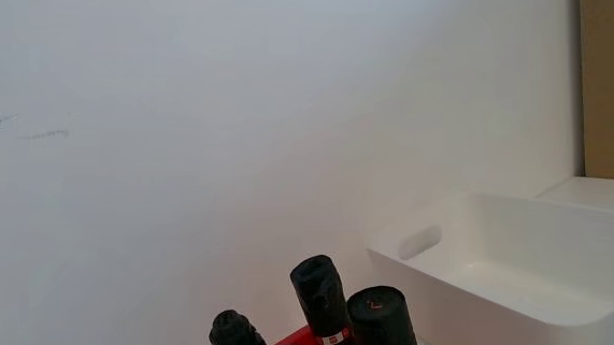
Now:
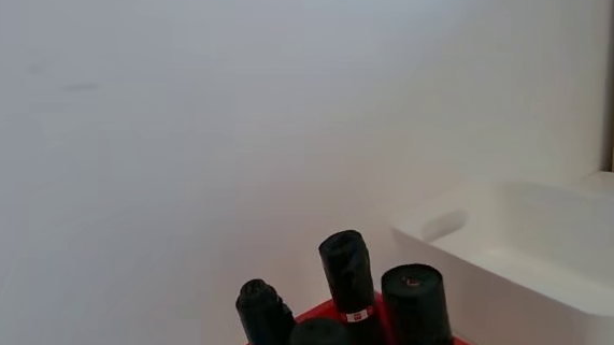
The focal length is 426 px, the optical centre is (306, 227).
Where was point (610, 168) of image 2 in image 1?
[583, 173]
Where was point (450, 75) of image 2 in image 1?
[415, 96]
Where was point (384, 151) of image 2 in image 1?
[356, 173]
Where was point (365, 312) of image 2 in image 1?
[340, 334]
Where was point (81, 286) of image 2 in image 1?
[60, 327]
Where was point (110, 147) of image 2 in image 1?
[82, 189]
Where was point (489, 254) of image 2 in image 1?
[467, 266]
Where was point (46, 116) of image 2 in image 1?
[17, 163]
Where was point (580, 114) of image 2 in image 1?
[547, 124]
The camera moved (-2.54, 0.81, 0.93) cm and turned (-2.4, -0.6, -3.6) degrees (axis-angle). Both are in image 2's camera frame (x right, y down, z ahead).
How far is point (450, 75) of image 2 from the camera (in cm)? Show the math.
Same point in image 1: (415, 96)
Lens distortion: small
Corrected for the turn = (415, 96) rotated by (2.4, 0.6, 3.6) degrees = (430, 83)
Shift in x = 430 − 450 = -20 px
Pixels from centre = 430 − 306 = 124 px
Depth = (focal length × move right − pixels from centre × move ahead) ÷ shift = (426 × (-2.54) − 124 × 0.93) ÷ (-20) = (-1082.04 − 115.32) ÷ (-20) = -1197.36 ÷ (-20) = 59.9 cm
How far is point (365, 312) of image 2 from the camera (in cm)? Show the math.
Same point in image 1: (340, 334)
Lens distortion: small
Corrected for the turn = (340, 334) rotated by (2.4, 0.6, 3.6) degrees = (338, 317)
Shift in x = 338 − 365 = -27 px
Pixels from centre = 338 − 306 = 32 px
Depth = (focal length × move right − pixels from centre × move ahead) ÷ shift = (426 × (-2.54) − 32 × 0.93) ÷ (-27) = (-1082.04 − 29.76) ÷ (-27) = -1111.8 ÷ (-27) = 41.2 cm
